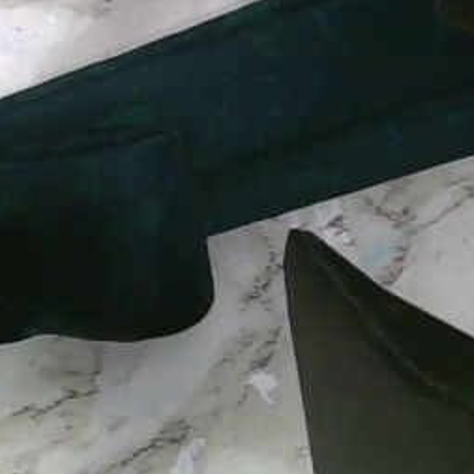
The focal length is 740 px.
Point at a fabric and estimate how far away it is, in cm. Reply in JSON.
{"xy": [94, 178], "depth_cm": 16.5}
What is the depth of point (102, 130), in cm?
17.2
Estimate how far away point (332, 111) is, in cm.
17.9
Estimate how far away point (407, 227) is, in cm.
19.6
